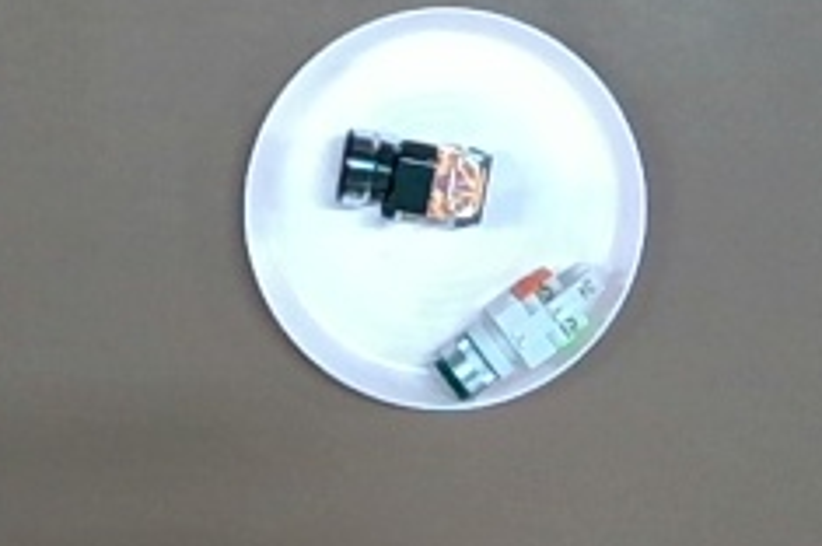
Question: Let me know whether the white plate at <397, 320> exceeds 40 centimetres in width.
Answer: No.

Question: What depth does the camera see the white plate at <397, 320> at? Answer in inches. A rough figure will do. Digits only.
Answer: 25

